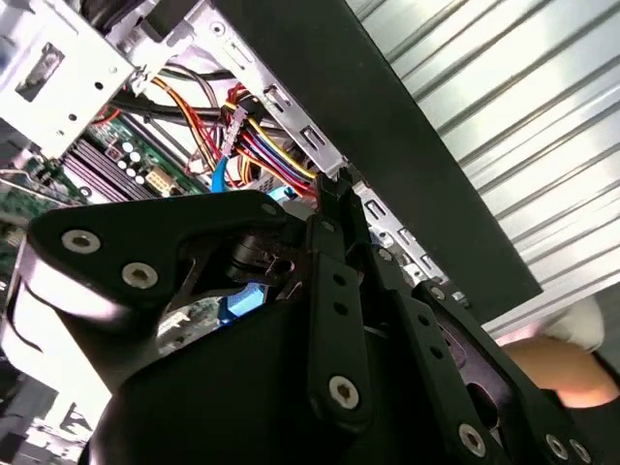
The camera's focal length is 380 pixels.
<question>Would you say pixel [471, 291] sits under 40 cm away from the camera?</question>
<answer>Yes</answer>
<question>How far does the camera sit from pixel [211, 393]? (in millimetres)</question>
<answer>62 mm</answer>
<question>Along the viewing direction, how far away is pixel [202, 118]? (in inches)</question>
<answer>10.2 in</answer>
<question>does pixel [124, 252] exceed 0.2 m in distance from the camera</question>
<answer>No</answer>
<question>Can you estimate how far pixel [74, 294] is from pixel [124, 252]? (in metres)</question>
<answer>0.012 m</answer>
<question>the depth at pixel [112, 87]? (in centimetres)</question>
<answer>15.7 cm</answer>
